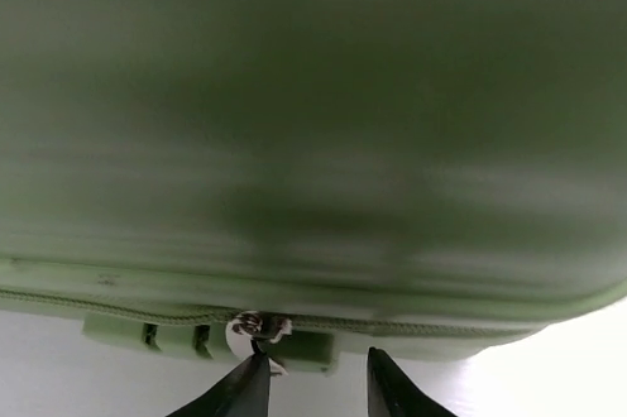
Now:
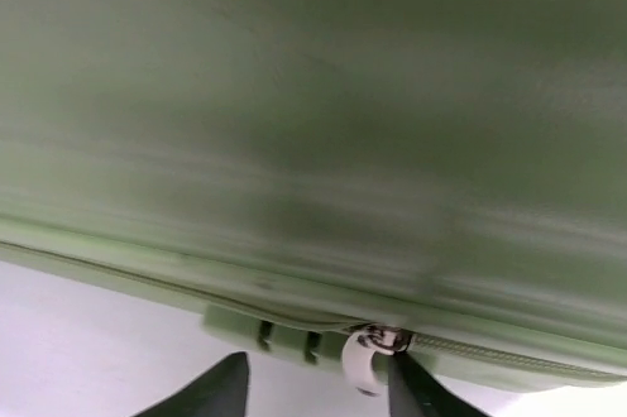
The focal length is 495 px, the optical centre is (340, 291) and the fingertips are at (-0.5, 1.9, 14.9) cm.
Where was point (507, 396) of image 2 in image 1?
[443, 365]
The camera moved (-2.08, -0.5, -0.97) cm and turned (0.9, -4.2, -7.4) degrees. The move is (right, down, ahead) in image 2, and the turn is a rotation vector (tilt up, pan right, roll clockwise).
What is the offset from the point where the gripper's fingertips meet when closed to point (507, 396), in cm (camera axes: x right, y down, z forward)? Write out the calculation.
In image 1: (443, 365)
Lens distortion: small
With the camera's turn undone = (443, 365) rotated by (-0.9, 4.2, 7.4) degrees = (471, 390)
Disparity in x = 471 - 507 = -36 px
Pixels from centre = 471 - 340 = 131 px
Depth = (focal length * move right - pixels from centre * move ahead) / disparity = (495 * (-2.08) - 131 * (-0.97)) / (-36) = (-1029.6 - (-127.07)) / (-36) = -902.53 / (-36) = 25.1 cm
Right of the camera = (x - centre x) * depth / focal length = (507 - 340) * 25.1 / 495 = 8.5 cm
Down from the camera = (y - centre y) * depth / focal length = (396 - 291) * 25.1 / 495 = 5.3 cm
From the fingertips = (right, down, depth) - fingertips = (8.5, 5.3, 25.1) - (-0.5, 1.9, 14.9) = (9.0, 3.4, 10.2) cm
Would closing now pinch that exact spot? no
